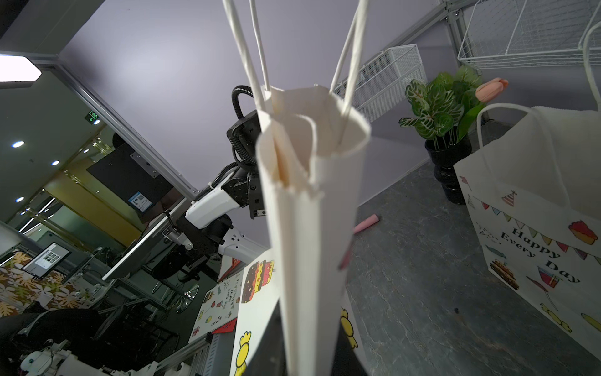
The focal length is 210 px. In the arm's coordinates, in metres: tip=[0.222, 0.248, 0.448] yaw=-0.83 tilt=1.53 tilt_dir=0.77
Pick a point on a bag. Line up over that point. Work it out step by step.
Bag: at (522, 227)
Going straight down, the gripper lands: below the image
Error right in the image ≈ 0.181 m
Error up in the image ≈ 0.154 m
Image right, in the arm's axes = (cos(yaw), sin(yaw)) = (cos(-0.83), sin(-0.83)) = (0.675, -0.738)
Image up, in the arm's axes = (-sin(yaw), cos(yaw)) = (0.738, 0.675)
Move = error right · image right + error up · image up = 0.181 · (0.675, -0.738) + 0.154 · (0.738, 0.675) = (0.236, -0.030) m
Goal = tip + move = (0.222, 0.248) + (0.236, -0.030) = (0.458, 0.218) m
Distance to move = √(0.236² + (-0.030)²) = 0.238 m
Already lined up (within 0.02 m)? 0.238 ≥ 0.02, so no
